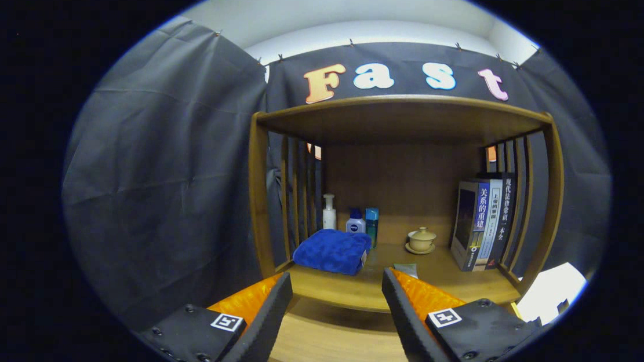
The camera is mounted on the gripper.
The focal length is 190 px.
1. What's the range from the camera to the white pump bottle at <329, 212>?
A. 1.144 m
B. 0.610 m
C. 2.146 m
B
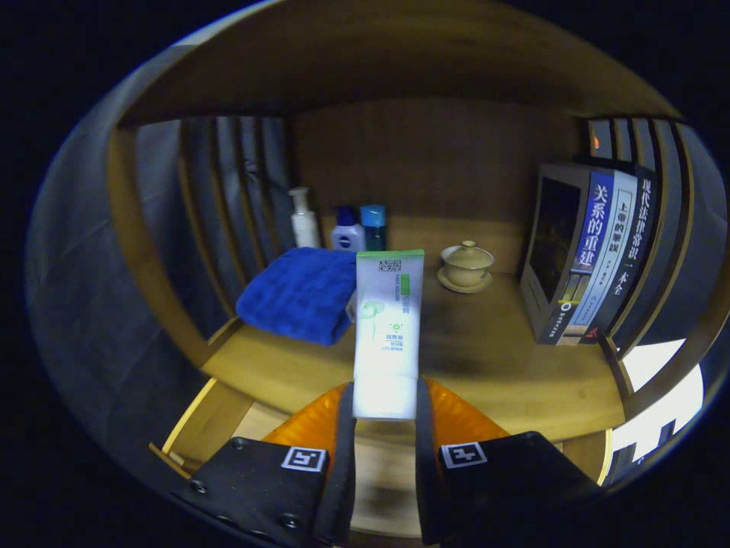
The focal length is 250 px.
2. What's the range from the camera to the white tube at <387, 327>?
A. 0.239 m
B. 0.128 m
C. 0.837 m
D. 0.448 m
B
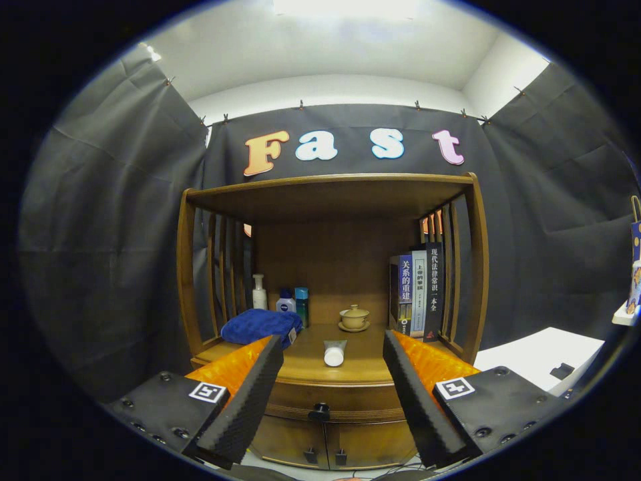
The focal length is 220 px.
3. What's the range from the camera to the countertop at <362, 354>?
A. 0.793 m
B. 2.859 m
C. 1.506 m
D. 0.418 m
D
